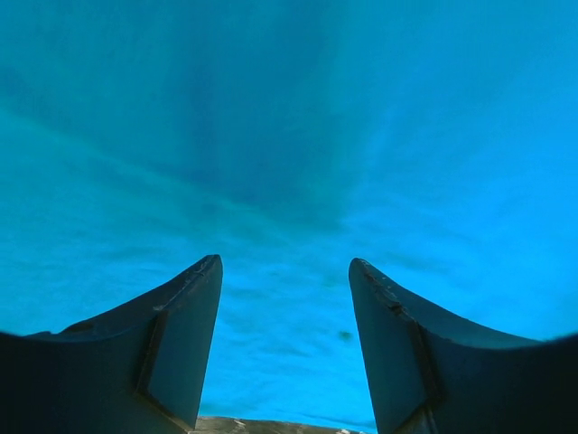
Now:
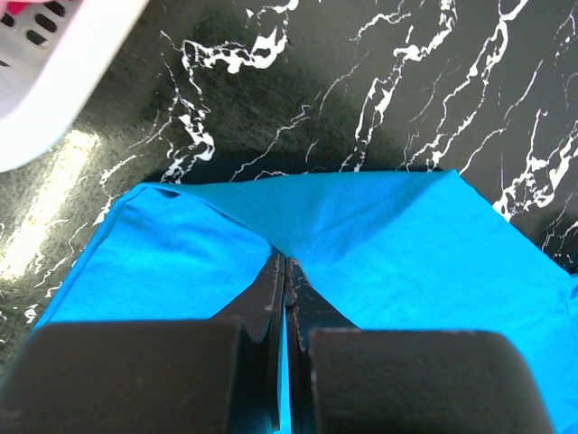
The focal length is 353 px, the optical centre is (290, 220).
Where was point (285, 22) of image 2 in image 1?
out of view
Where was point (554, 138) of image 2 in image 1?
out of view
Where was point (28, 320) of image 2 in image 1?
out of view
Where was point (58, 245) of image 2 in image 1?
out of view
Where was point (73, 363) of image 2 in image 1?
on the gripper
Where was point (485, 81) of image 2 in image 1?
out of view
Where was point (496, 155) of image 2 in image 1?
out of view
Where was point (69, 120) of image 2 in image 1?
out of view
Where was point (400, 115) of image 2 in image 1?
out of view
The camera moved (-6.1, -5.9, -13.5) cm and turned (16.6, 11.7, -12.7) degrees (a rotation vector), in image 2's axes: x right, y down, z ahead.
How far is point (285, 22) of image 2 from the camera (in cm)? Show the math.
Same point in image 1: out of view, so can't triangulate
Depth by eye ≈ 21.9 cm
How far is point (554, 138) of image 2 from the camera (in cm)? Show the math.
Same point in image 1: out of view, so can't triangulate
Depth by eye ≈ 31.0 cm
